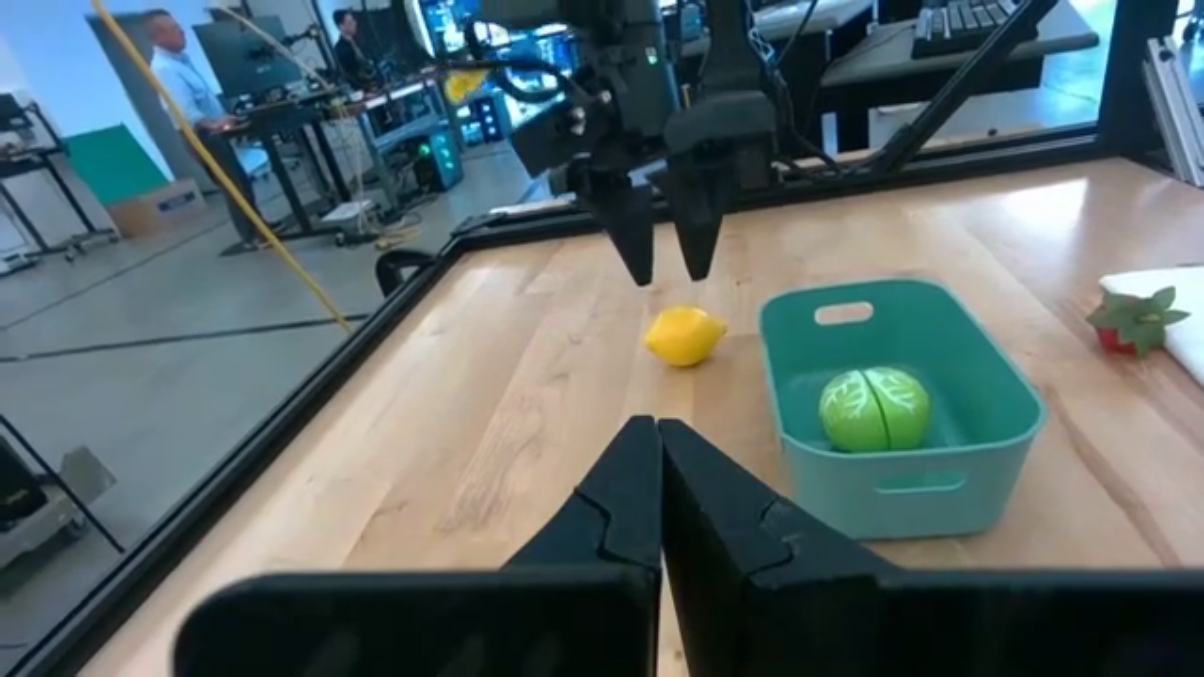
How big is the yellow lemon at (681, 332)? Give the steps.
Actual size ~ 4.4 cm
Edges: (657, 316), (710, 352)
Size in pixels = sqrt((710 - 657)**2 + (352 - 316)**2) = 64 px
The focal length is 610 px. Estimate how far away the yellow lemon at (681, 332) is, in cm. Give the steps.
Distance from the camera = focal length * actual size / size in pixels = 610 * 4.4 / 64 = 41.9 cm
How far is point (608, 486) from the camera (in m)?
0.08
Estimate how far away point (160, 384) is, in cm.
256.6
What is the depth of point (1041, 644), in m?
0.04
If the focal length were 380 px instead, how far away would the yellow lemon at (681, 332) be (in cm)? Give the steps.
Distance from the camera = focal length * actual size / size in pixels = 380 * 4.4 / 64 = 26.1 cm
